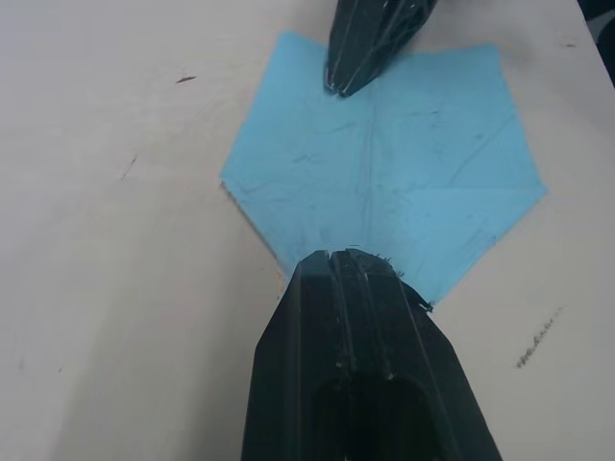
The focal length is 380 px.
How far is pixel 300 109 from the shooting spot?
140 millimetres

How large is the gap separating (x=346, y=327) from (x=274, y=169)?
0.077 m

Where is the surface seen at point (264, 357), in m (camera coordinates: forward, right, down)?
(0.063, -0.007, 0.021)

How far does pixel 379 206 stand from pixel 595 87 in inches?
4.12

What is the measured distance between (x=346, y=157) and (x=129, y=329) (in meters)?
0.085

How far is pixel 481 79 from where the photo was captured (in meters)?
0.147

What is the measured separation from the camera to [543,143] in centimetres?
12.9

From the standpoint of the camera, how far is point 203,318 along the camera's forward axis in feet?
0.345

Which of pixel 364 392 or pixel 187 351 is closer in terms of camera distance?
pixel 364 392

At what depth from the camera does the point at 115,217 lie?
0.419 feet

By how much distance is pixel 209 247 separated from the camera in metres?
0.117

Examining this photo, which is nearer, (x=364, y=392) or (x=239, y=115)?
(x=364, y=392)

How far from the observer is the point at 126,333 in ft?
0.345

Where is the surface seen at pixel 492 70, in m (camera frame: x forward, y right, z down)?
(0.150, 0.074, -0.064)

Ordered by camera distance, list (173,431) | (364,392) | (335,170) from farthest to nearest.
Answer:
(335,170), (173,431), (364,392)

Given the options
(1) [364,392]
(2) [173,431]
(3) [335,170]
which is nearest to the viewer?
(1) [364,392]

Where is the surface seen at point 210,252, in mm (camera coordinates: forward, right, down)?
(116, -30, 7)

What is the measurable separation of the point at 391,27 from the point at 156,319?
12.5 cm

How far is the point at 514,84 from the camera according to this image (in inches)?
5.79

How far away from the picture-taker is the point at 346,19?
135mm

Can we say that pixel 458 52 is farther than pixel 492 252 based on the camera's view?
Yes

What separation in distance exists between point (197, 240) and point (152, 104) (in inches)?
3.03

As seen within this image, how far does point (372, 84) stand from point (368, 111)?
1.5 cm
